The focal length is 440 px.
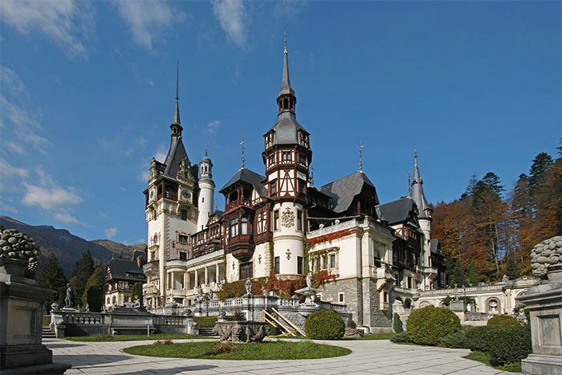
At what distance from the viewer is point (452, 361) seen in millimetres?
13375

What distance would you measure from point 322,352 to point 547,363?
9141 mm

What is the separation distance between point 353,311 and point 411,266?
15109 millimetres

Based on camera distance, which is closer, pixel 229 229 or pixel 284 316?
pixel 284 316

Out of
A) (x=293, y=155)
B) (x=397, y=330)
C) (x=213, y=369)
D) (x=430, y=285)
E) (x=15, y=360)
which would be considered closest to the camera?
(x=15, y=360)

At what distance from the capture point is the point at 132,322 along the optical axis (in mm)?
27578

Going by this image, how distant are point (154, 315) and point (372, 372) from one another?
2102 centimetres

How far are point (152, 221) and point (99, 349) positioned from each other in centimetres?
5134

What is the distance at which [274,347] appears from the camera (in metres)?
16.8

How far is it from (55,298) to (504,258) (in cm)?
7143

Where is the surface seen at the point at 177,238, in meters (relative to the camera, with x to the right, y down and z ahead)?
(-15.17, 7.50, 63.84)

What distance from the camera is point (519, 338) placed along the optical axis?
11.3m

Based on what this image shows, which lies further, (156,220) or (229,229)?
(156,220)

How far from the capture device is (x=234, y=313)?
31.5 meters

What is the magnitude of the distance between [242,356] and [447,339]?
1019 cm

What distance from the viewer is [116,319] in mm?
27203

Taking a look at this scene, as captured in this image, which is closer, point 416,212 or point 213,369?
point 213,369

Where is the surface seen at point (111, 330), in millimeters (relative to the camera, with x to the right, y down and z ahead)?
(-10132, 8527, 26109)

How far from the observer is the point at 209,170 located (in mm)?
68625

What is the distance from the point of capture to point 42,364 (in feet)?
23.3

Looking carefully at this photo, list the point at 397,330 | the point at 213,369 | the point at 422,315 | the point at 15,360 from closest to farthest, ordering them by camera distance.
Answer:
the point at 15,360
the point at 213,369
the point at 422,315
the point at 397,330

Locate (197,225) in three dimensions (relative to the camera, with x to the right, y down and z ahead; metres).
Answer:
(-12.92, 5.81, 67.38)

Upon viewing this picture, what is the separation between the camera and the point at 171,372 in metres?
10.1
